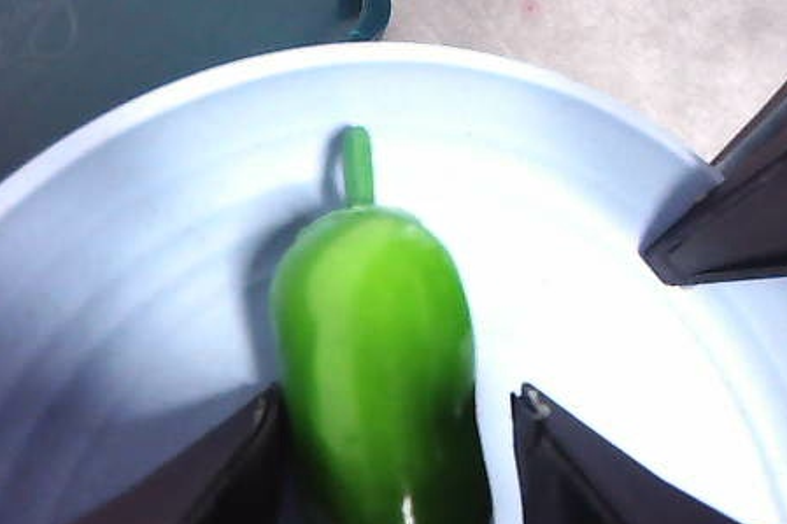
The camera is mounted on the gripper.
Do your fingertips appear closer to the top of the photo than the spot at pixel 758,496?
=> Yes.
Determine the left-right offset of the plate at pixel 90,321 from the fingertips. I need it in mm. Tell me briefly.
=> Best guess: 53 millimetres to the left.
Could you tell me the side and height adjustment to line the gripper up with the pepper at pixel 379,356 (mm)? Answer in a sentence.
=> Jog 3 millimetres to the left and 16 millimetres up.
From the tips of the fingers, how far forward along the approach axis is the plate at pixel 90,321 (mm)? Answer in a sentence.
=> The plate at pixel 90,321 is 8 millimetres ahead.
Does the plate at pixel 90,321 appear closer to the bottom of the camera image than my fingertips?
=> No.
